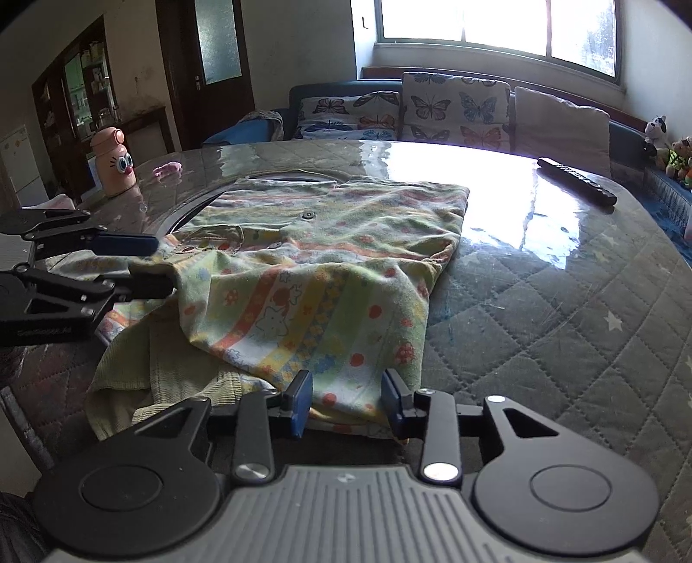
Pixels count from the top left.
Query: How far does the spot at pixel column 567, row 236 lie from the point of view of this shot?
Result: 11.8 inches
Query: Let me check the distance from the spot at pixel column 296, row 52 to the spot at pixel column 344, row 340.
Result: 88.6 inches
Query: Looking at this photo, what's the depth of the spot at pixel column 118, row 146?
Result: 19.9 inches
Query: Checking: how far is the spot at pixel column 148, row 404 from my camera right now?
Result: 7.0 inches
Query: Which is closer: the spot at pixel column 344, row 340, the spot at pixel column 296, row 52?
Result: The spot at pixel column 344, row 340
